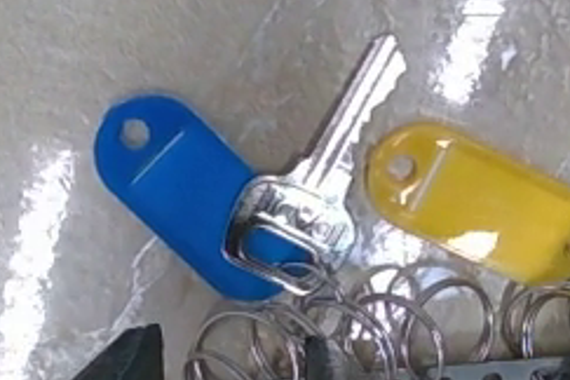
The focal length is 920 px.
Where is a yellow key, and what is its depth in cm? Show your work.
Location: (437, 181)
Edges: (455, 254), (503, 155)
Size in pixels = sqrt((503 - 455)**2 + (254 - 155)**2) = 110 px
True size ~ 2.2 cm
Depth = focal length * true size / size in pixels = 920 * 2.2 / 110 = 18.4 cm
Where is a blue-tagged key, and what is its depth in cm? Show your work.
Location: (160, 158)
Edges: (161, 234), (239, 156)
Size in pixels = sqrt((239 - 161)**2 + (234 - 156)**2) = 110 px
True size ~ 2.1 cm
Depth = focal length * true size / size in pixels = 920 * 2.1 / 110 = 17.6 cm
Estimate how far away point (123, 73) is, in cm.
17.4
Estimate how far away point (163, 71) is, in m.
0.174
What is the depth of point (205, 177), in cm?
17.5
